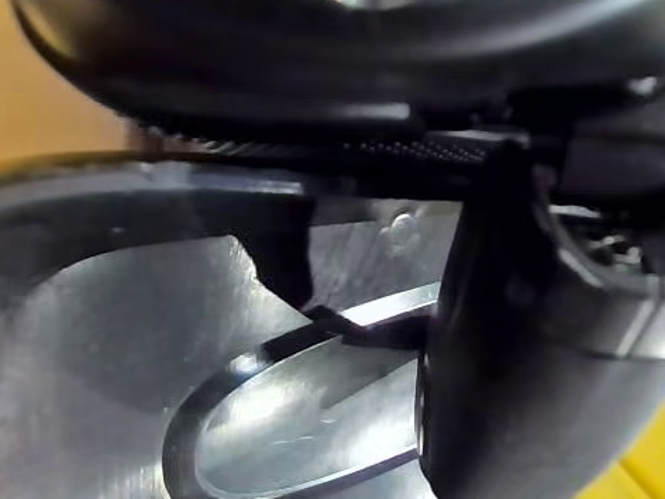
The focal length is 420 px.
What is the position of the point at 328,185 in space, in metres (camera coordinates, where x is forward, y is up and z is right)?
(0.077, 0.011, -0.001)

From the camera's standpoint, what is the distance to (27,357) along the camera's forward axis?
3.07 inches

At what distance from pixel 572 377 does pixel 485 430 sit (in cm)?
2.0

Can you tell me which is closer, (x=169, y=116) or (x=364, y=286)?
(x=169, y=116)

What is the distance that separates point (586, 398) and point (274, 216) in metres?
0.059

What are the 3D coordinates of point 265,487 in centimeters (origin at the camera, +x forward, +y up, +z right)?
(11.3, -6.5, -1.8)

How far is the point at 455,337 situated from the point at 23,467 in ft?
0.275

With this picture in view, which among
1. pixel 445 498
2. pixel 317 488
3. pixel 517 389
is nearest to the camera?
pixel 517 389

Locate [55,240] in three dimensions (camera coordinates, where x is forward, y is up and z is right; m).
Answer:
(0.072, 0.001, -0.045)

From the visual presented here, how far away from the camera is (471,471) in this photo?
7.4cm

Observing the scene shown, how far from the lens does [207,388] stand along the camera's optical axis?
0.094m

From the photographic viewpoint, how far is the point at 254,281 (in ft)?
0.291

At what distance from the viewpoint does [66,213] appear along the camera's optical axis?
0.228 ft

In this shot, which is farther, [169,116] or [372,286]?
[372,286]

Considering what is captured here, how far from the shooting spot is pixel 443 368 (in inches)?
2.92

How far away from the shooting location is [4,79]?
0.083m

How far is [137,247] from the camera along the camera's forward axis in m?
0.076

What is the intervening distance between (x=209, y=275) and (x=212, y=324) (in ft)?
0.037

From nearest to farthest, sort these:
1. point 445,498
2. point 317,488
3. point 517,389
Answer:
point 517,389
point 445,498
point 317,488

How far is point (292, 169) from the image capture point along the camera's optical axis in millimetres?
74

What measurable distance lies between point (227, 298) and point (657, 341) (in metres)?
0.073

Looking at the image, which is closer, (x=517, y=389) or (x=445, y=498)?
(x=517, y=389)

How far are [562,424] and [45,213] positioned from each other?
0.279ft
